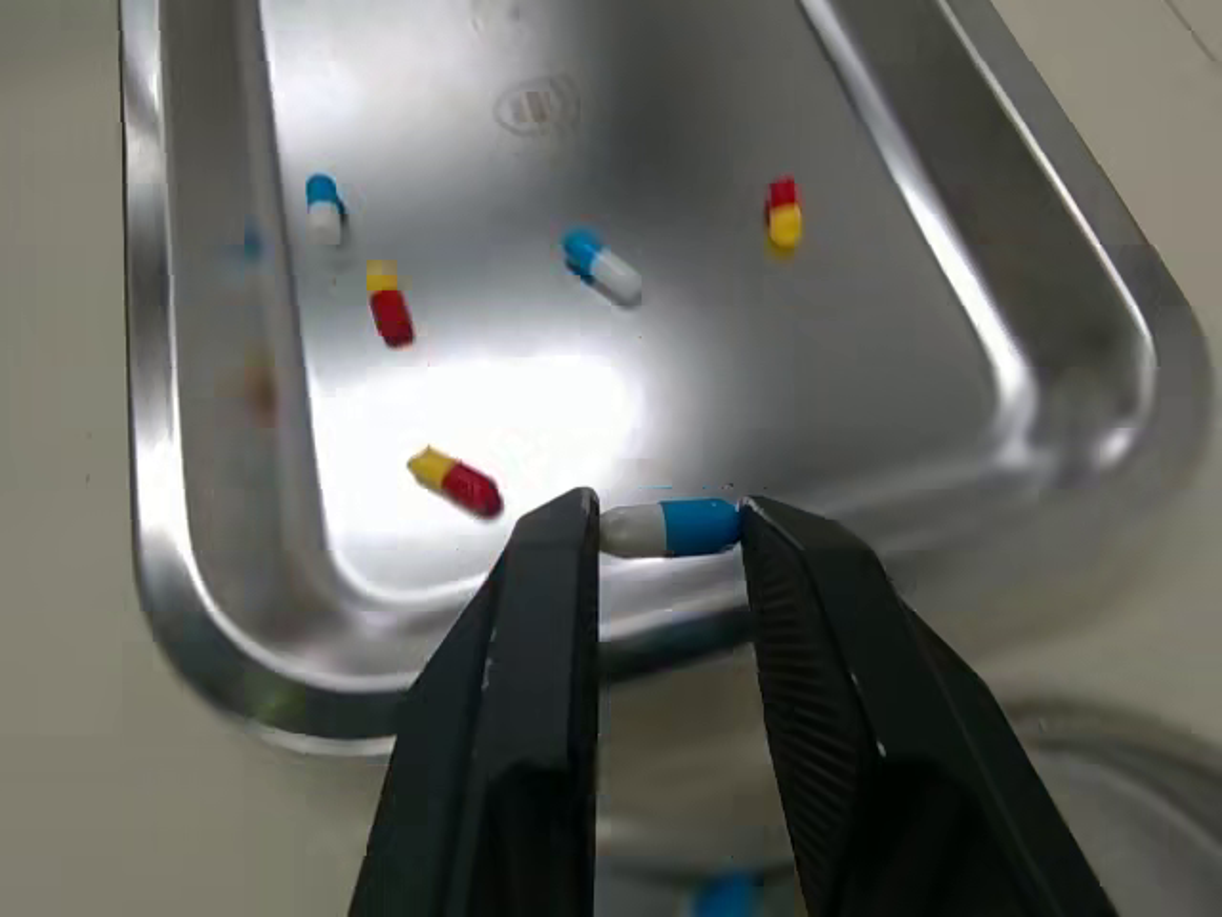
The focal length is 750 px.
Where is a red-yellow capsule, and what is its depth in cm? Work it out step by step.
Position in the image: (434, 469)
Edge pixels: (413, 457), (500, 506)
Size in pixels = sqrt((500 - 413)**2 + (506 - 457)**2) = 100 px
True size ~ 2.2 cm
Distance from the camera = focal length * true size / size in pixels = 750 * 2.2 / 100 = 16.5 cm
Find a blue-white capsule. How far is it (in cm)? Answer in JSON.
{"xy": [673, 526], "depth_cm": 10.1}
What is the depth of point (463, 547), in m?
0.16
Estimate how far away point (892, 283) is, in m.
0.19
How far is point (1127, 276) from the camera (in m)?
0.15
